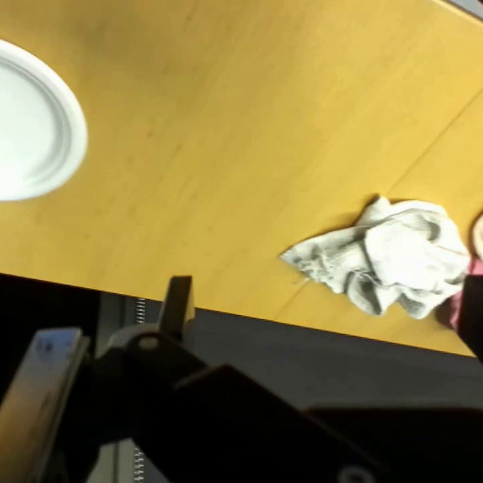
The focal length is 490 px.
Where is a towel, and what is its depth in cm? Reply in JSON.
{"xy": [388, 260], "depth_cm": 58.4}
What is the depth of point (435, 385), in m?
0.920
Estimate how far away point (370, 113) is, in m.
0.476
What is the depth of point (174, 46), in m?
0.404
